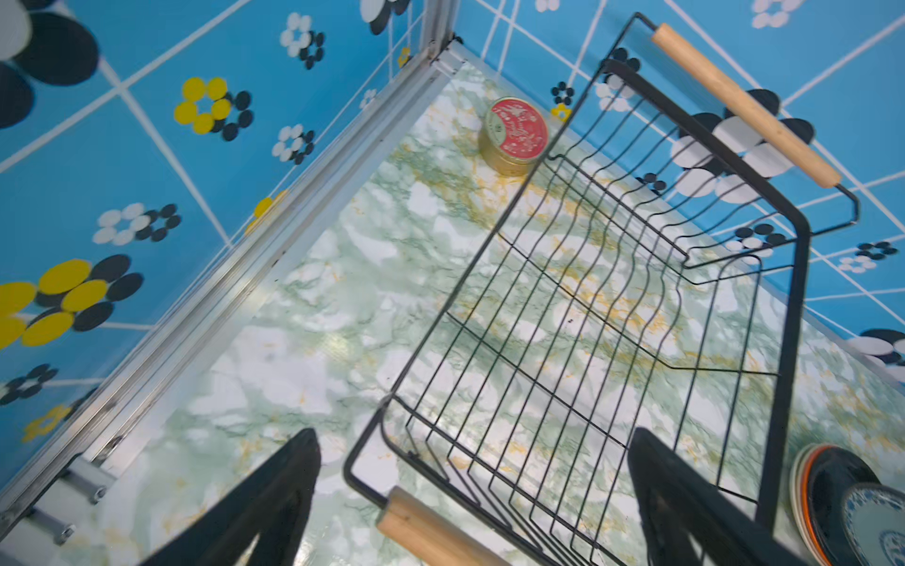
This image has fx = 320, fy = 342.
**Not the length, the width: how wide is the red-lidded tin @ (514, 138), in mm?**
Just about 92 millimeters.

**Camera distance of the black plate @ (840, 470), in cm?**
The black plate @ (840, 470) sits about 44.9 centimeters away.

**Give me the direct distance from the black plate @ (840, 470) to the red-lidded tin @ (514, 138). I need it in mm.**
Somewhere around 638 millimeters.

